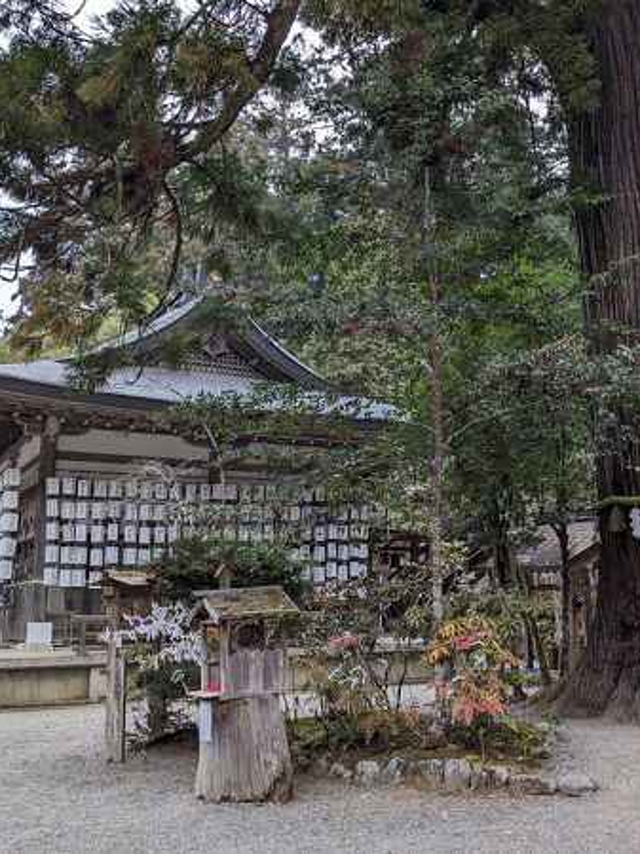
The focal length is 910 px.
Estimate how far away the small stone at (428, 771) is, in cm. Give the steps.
Opposite edges: (406, 769), (444, 769)
Physical span ≈ 20.0 cm
Span in pixels = 444 − 406 = 38 px
Distance = focal length × physical span ÷ span in pixels = 910 × 20.0 ÷ 38 = 478.9 cm
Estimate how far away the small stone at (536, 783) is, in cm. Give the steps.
Opposite edges: (508, 783), (557, 786)
Physical span ≈ 24.6 cm
Span in pixels = √((557 − 508)² + (786 − 783)²) = 49 px
Distance = focal length × physical span ÷ span in pixels = 910 × 24.6 ÷ 49 = 456.9 cm
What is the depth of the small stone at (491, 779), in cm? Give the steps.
Opposite edges: (472, 778), (510, 778)
Physical span ≈ 19.2 cm
Span in pixels = 510 − 472 = 38 px
Distance = focal length × physical span ÷ span in pixels = 910 × 19.2 ÷ 38 = 459.8 cm
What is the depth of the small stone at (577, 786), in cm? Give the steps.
Opposite edges: (556, 785), (598, 785)
Physical span ≈ 21.0 cm
Span in pixels = 598 − 556 = 42 px
Distance = focal length × physical span ÷ span in pixels = 910 × 21.0 ÷ 42 = 455.0 cm
